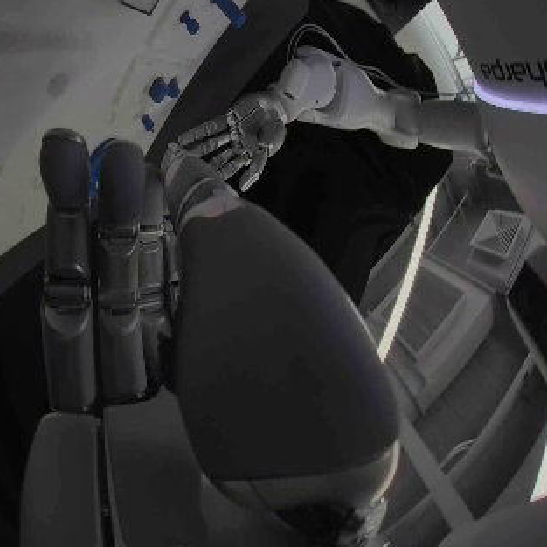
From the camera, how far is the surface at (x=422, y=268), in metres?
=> The depth is 2.782 metres.
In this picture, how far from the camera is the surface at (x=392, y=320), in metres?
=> 1.954 metres from the camera.
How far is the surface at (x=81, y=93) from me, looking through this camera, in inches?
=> The depth is 5.1 inches.
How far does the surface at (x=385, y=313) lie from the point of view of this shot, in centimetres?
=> Somewhere near 316.9 centimetres.
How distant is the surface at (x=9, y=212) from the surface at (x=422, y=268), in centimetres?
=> approx 342.5 centimetres
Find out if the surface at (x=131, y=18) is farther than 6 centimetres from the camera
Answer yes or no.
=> Yes
